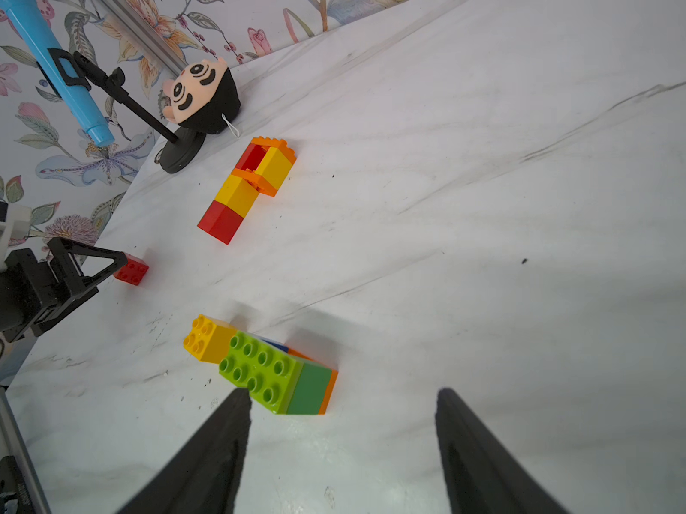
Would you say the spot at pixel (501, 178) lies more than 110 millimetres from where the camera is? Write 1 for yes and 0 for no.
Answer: 1
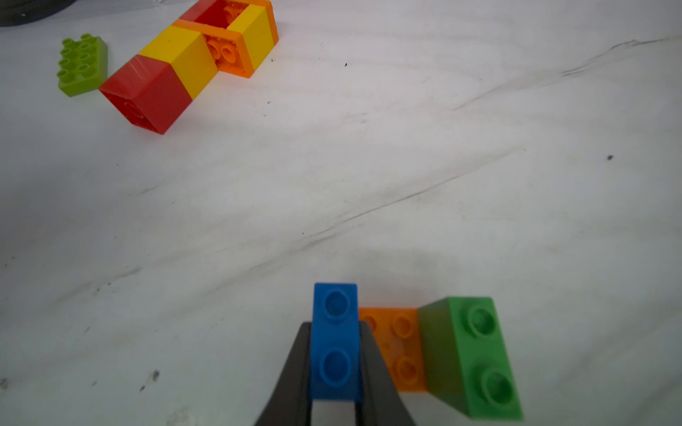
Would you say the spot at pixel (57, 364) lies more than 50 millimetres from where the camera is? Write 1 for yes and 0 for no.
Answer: 1
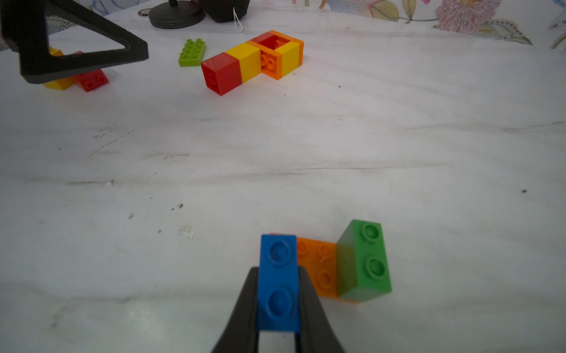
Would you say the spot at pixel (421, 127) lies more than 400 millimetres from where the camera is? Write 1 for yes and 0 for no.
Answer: 0
